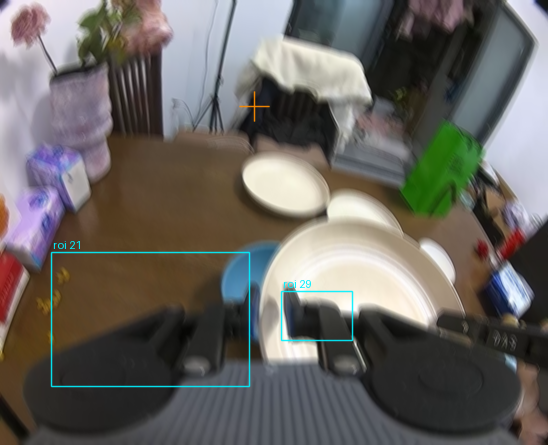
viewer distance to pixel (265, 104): 124.0 centimeters.
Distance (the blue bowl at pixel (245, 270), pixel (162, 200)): 24.6 centimeters.
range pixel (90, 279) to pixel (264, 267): 29.1 centimeters.
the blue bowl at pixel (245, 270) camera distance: 37.4 centimeters.
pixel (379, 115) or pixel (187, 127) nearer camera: Pixel (187, 127).
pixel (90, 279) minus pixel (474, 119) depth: -159.0 centimeters.
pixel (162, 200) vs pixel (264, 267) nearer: Pixel (264, 267).
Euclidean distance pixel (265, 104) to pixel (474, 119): 237.4 centimeters.
